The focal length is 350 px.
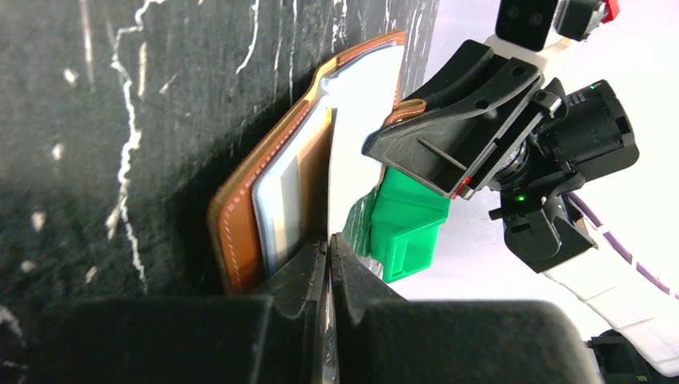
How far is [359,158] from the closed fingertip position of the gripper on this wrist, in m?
0.055

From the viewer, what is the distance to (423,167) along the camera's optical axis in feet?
0.752

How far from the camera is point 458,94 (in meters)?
0.233

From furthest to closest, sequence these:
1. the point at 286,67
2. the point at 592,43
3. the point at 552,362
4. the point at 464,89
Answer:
the point at 592,43 > the point at 464,89 > the point at 286,67 > the point at 552,362

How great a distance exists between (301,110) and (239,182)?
1.52 inches

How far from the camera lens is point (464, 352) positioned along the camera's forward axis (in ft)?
0.099

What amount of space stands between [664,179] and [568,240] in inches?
18.11

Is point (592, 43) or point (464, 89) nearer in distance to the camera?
point (464, 89)

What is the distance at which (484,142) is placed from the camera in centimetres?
22.8

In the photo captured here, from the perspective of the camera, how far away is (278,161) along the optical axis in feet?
0.319

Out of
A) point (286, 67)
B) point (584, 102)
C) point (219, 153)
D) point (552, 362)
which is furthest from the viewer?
point (584, 102)

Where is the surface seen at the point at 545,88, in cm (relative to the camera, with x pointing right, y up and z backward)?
(14.5, 7.3, -23.3)

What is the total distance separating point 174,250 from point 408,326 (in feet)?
0.221

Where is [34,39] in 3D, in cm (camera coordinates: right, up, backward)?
(-4.0, 2.1, -4.5)

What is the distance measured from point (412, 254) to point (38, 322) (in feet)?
1.432

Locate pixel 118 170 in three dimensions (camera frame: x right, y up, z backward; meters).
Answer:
(-0.039, 0.004, -0.062)

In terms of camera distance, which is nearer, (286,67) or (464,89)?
(286,67)

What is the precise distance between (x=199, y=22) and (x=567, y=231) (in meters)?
0.341

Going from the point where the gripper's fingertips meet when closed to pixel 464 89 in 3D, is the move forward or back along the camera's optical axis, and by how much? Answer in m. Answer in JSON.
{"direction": "forward", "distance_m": 0.084}

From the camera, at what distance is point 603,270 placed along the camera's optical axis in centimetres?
31.9

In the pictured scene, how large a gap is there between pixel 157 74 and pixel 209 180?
3.0 centimetres

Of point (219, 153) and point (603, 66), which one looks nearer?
point (219, 153)

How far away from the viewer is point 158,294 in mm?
80

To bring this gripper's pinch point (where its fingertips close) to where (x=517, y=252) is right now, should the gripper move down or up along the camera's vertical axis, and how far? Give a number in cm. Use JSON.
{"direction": "down", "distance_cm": 3.6}

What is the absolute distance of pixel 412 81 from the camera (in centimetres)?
47.4

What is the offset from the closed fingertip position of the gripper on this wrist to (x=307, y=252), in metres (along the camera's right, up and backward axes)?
(-0.006, -0.001, 0.036)

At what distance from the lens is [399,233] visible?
1.188 feet
